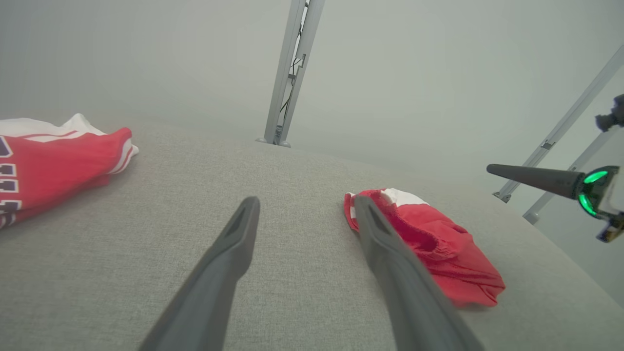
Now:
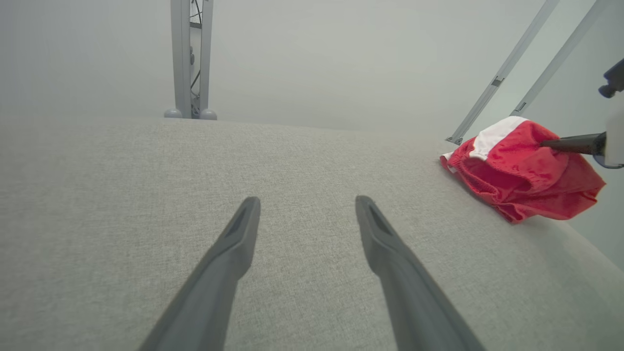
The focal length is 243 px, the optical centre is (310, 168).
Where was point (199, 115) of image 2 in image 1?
[277, 143]
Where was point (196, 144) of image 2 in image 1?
[290, 160]
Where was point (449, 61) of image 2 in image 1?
[496, 122]
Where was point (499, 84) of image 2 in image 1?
[550, 148]
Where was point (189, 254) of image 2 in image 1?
[292, 214]
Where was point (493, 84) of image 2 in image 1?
[543, 146]
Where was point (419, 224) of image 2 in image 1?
hidden
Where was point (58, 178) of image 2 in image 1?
[225, 165]
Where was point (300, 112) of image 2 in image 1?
[355, 151]
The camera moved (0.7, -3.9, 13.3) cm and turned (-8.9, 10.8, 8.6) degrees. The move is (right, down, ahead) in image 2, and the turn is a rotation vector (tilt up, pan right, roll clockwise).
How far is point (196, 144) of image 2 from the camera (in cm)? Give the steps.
In image 1: (290, 160)
Lens distortion: small
Corrected for the turn = (290, 160) rotated by (8.9, -10.8, -8.6) degrees = (238, 128)
Shift in x = 238 - 196 = 42 px
Pixels from centre = 238 - 310 = -72 px
Depth = (focal length * move right - pixels from centre * move ahead) / shift = (243 * 0.7 - (-72) * 13.3) / 42 = (170.1 - (-957.6)) / 42 = 1127.7 / 42 = 26.9 cm
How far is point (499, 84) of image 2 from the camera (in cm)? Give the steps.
In image 1: (550, 148)
Lens distortion: too large to triangulate
Depth: about 85.3 cm
